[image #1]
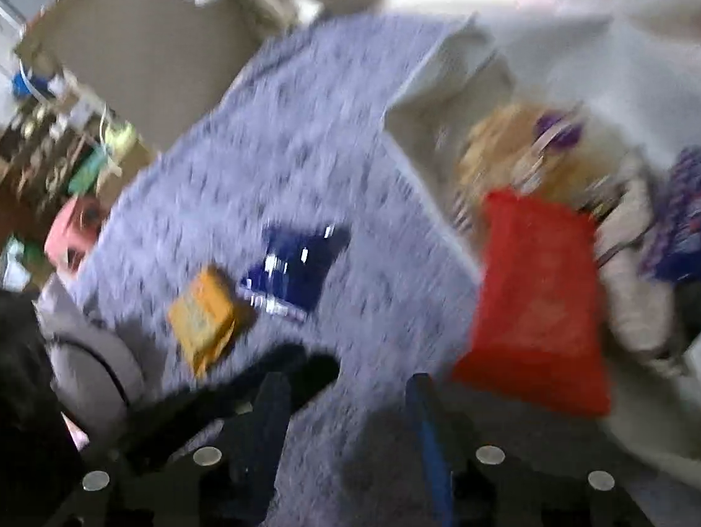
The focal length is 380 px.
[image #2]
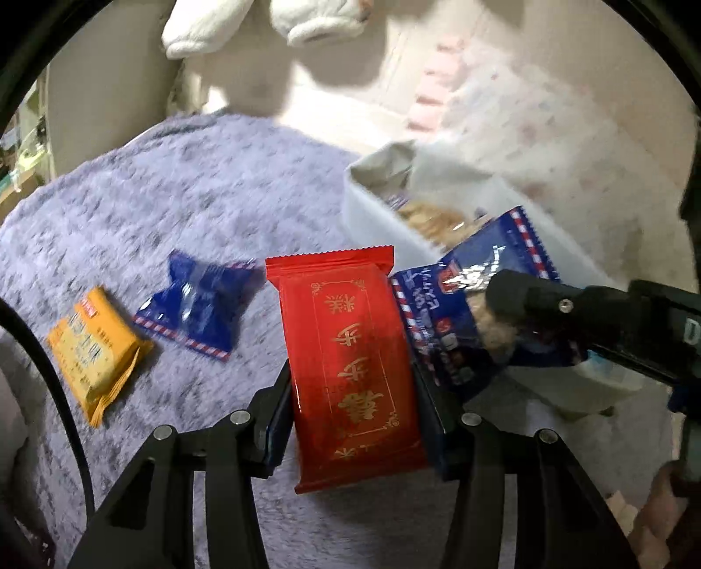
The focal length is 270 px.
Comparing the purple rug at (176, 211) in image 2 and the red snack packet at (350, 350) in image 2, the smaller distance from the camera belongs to the red snack packet.
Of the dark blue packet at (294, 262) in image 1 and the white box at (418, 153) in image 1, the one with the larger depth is the dark blue packet.
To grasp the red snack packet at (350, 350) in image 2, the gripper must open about 0.050 m.
